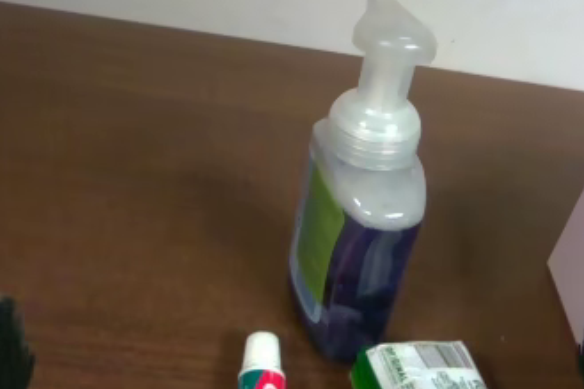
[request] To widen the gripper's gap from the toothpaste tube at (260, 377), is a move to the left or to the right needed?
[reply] Right.
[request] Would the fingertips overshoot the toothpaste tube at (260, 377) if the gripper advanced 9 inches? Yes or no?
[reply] Yes.
